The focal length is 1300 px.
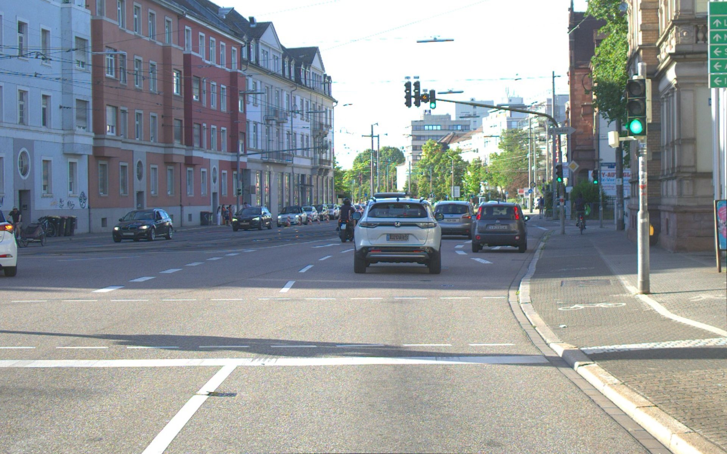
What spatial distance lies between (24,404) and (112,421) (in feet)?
3.17

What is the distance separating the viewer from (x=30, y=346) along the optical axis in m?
12.8

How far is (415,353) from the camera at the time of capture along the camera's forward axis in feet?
41.6

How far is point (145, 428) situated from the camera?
333 inches

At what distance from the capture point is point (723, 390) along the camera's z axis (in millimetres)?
9875

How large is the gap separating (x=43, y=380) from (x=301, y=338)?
393 centimetres

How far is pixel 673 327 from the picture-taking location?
48.0ft

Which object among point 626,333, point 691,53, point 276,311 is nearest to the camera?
point 626,333

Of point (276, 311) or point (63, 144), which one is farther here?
point (63, 144)

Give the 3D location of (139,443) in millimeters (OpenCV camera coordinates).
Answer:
(-1381, 1366, 8075)

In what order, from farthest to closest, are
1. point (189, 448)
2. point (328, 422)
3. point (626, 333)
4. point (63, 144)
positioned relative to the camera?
1. point (63, 144)
2. point (626, 333)
3. point (328, 422)
4. point (189, 448)

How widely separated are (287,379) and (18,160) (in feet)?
177

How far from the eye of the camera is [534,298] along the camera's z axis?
19.1 metres

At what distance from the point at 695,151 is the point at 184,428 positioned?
2668 centimetres

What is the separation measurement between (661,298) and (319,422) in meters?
9.92

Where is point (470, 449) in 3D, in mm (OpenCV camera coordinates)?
(671, 1393, 7997)

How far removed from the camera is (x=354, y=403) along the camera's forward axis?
32.0ft

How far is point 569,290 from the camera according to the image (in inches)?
791

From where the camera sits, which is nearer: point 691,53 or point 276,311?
point 276,311

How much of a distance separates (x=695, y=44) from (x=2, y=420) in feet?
89.6

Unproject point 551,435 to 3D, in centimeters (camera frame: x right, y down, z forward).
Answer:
(126, 140, 855)

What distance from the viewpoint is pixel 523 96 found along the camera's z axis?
64.7 m

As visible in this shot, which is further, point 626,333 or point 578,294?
point 578,294
